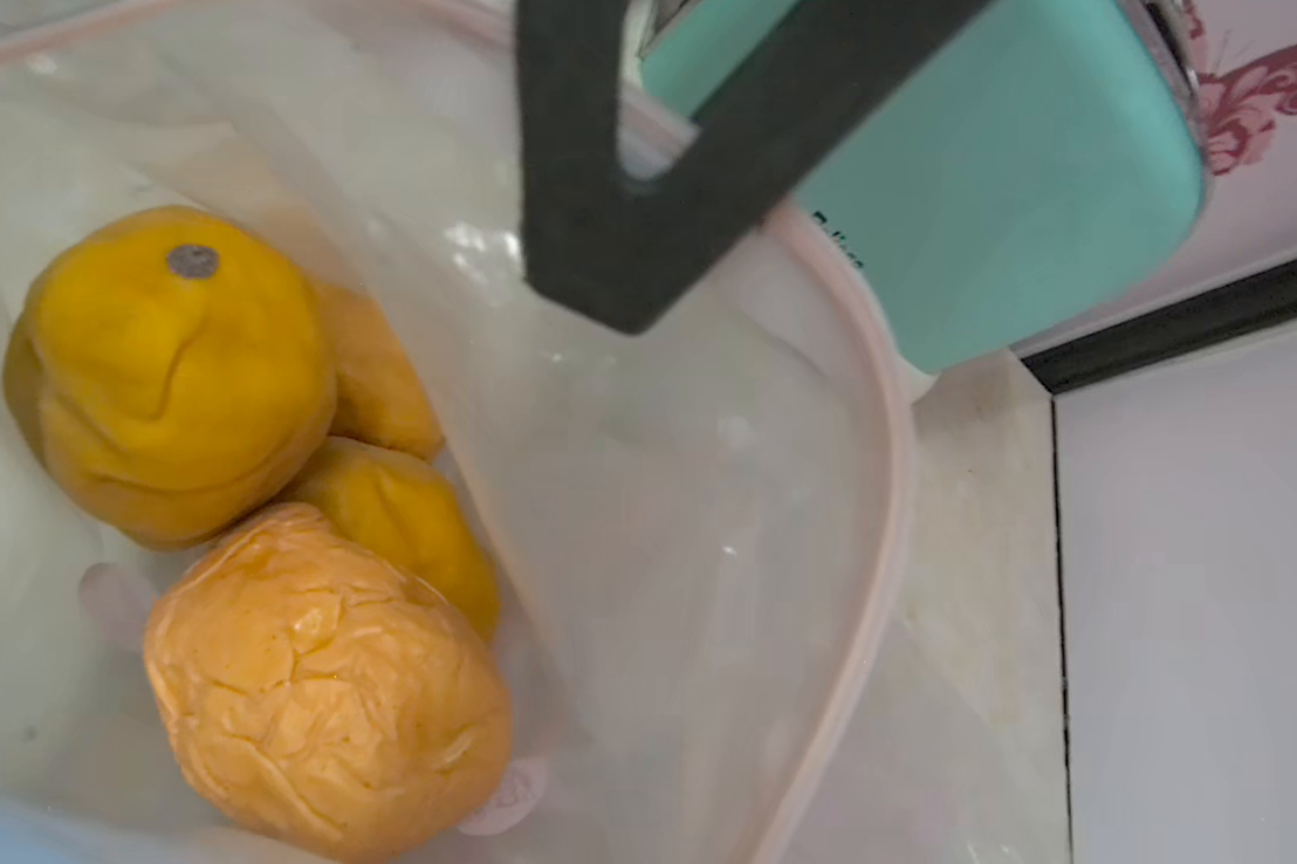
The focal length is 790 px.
Width-wise, one of the potatoes comes in at 0.078m.
